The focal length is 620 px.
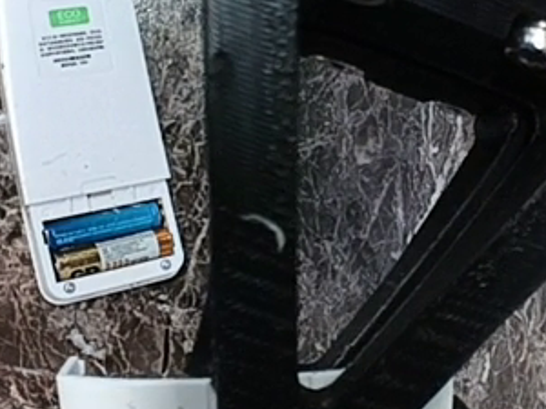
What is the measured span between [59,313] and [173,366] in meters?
0.048

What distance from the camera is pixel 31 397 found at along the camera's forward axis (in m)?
0.207

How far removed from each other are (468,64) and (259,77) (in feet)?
0.089

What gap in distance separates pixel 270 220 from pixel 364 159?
0.739ft

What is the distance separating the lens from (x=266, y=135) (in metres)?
0.065

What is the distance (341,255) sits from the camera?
27.6cm

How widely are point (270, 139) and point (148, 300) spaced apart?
0.179 metres

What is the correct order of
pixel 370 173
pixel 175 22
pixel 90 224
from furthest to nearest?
pixel 370 173 → pixel 175 22 → pixel 90 224

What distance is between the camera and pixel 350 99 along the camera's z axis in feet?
0.947

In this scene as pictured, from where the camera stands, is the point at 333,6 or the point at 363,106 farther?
the point at 363,106

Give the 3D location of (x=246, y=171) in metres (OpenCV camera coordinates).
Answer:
(-0.003, -0.003, 0.066)

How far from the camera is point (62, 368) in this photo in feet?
0.702

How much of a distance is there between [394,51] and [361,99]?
0.220 m

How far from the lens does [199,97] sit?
9.89 inches

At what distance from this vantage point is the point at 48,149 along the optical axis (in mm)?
204

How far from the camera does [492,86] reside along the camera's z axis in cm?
7.6

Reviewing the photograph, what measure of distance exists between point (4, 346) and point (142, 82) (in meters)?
0.109

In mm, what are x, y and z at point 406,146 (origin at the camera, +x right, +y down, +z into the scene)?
(66, -28, 302)

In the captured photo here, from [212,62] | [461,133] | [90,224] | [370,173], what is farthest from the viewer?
[461,133]

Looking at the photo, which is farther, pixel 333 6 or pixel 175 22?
pixel 175 22

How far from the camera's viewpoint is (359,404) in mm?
74

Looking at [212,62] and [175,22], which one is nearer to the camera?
[212,62]

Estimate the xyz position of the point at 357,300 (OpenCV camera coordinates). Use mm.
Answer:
(38, 44, 277)
